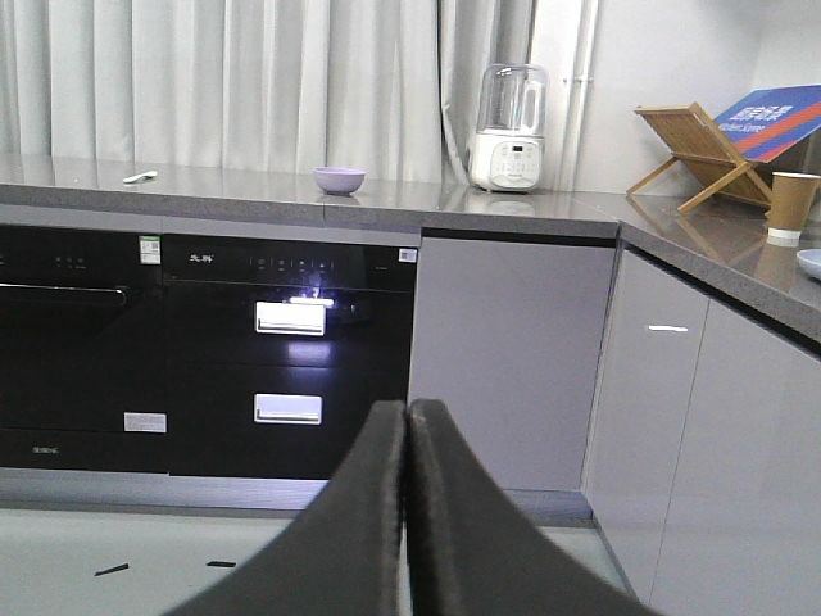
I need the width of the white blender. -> 0.6 ft
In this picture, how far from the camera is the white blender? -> 5.7 ft
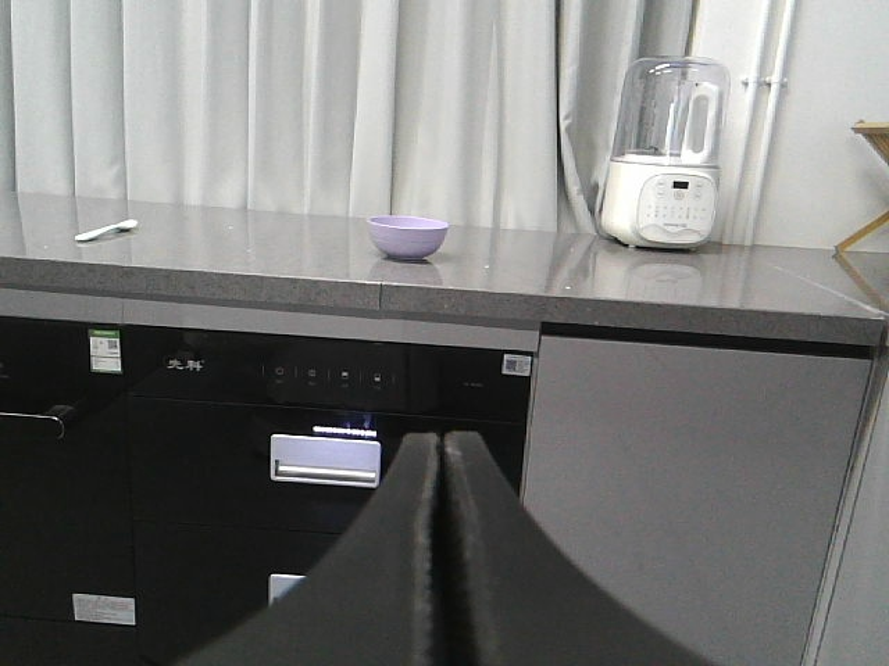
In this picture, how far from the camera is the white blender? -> 4.5 ft
